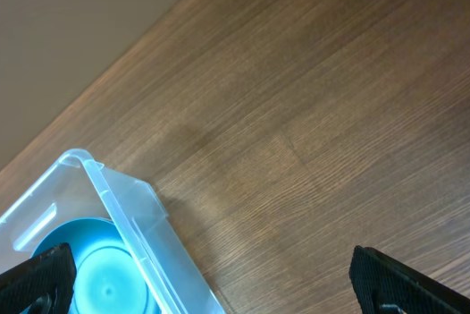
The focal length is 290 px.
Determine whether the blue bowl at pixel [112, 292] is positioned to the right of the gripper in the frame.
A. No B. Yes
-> A
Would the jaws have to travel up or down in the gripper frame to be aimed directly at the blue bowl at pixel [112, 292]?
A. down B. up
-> A
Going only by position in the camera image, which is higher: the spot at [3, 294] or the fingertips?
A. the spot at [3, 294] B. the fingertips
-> B
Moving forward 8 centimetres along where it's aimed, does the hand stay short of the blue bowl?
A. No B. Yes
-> B
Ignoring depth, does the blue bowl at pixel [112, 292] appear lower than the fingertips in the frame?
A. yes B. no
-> A
